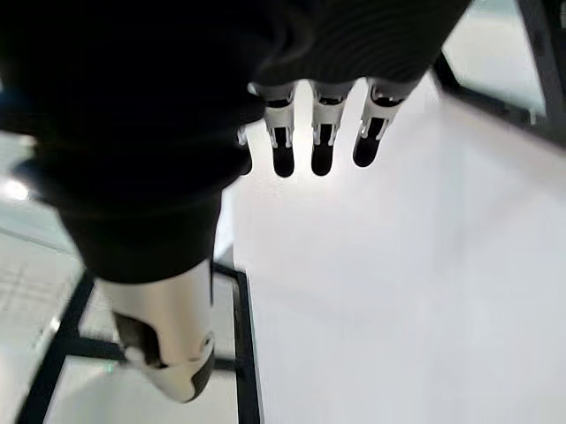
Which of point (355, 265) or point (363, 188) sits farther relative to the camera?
point (363, 188)

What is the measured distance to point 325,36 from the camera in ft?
0.202

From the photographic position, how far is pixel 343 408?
39.6 cm

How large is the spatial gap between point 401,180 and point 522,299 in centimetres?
27.4

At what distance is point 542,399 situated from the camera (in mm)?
255

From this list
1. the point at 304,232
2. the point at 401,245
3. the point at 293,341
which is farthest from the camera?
the point at 304,232

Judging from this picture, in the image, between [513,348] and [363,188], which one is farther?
[363,188]

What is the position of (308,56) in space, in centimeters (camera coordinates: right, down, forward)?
(0.9, -4.1, 6.7)

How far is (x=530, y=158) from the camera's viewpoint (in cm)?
38.2

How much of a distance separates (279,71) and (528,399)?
37.7 centimetres

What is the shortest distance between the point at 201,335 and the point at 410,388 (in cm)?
37.7

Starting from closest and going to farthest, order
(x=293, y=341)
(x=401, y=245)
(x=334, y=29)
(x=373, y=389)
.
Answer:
1. (x=334, y=29)
2. (x=373, y=389)
3. (x=401, y=245)
4. (x=293, y=341)

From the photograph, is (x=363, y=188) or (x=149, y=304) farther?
(x=363, y=188)

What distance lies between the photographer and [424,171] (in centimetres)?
50.0

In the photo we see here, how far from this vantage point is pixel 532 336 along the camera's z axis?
0.286m

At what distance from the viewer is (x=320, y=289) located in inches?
21.04

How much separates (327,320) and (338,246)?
0.476 ft

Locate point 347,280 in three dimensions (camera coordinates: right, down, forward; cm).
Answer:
(13.7, 9.9, 49.7)

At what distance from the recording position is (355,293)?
47.4 cm

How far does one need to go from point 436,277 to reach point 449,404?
0.156 m

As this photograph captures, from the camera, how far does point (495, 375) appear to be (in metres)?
0.292

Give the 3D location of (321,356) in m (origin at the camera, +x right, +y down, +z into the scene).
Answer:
(0.085, 0.220, 0.465)

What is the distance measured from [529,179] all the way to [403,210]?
6.58 inches
